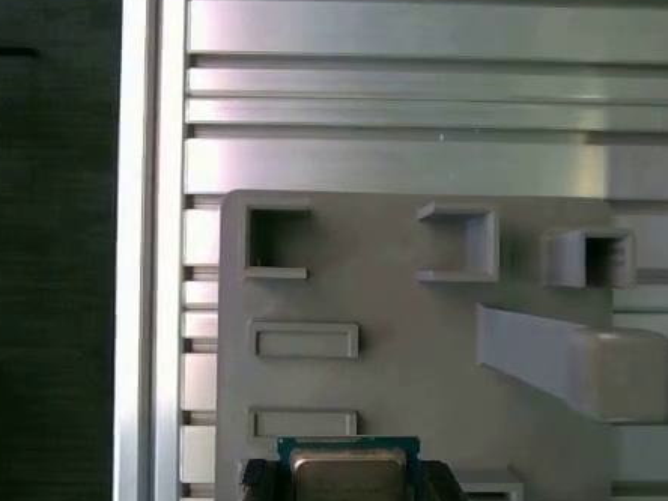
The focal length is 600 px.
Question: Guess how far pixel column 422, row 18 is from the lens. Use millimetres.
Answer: 340

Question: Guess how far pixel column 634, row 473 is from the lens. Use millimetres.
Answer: 338

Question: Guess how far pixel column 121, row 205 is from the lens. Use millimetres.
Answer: 327

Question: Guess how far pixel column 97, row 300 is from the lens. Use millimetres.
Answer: 1163

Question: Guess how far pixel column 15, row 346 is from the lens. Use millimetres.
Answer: 1149

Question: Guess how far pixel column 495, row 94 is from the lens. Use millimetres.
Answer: 341

